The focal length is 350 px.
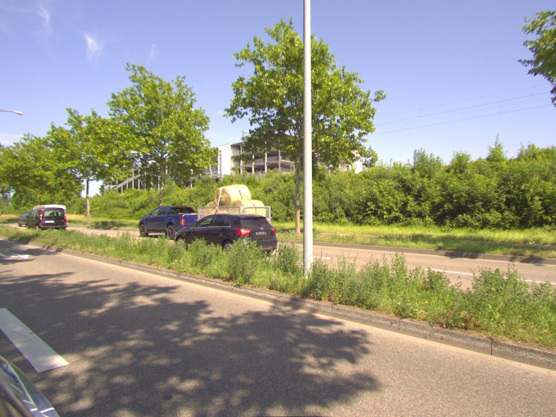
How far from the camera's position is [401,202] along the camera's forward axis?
2676cm

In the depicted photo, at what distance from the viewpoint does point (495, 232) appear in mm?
19147

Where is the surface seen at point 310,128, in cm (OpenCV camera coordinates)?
(59, -141, 627)

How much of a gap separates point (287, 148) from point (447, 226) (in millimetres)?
10966

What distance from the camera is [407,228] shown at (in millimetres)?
24461

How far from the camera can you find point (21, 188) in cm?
5890

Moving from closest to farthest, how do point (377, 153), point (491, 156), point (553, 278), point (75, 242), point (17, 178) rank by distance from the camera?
point (553, 278) → point (75, 242) → point (377, 153) → point (491, 156) → point (17, 178)

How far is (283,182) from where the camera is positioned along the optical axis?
1729 inches

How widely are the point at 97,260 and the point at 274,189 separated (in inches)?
1249

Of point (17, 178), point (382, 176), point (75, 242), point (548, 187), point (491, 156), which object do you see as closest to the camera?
point (75, 242)

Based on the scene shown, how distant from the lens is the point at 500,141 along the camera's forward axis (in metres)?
27.2

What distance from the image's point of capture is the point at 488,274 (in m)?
8.05

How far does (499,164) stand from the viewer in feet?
84.6

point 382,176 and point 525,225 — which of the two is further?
point 382,176

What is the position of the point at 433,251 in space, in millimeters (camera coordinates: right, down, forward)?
(5285, 1417, 11566)

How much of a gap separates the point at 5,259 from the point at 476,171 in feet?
91.7

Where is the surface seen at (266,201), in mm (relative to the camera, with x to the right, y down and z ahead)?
(-458, -305, 14899)

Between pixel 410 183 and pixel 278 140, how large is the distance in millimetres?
14341

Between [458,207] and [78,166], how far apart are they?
3569 centimetres

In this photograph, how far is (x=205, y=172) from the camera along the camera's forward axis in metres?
29.2

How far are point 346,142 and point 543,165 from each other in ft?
44.2

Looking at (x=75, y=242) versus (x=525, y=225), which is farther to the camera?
(x=525, y=225)

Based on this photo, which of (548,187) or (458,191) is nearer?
(548,187)
